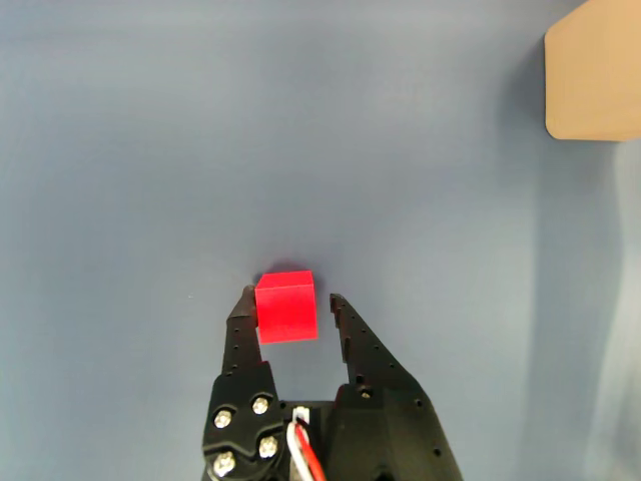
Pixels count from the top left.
> Range to the red cube at (286, 306)? Measure in mm. No need to be exact.
134mm
> In this image, is point (486, 336) over 300mm away from the camera?
No
> Checking: how far is point (414, 350) from my camera right now? Measure in mm. No need to be exact.
175mm
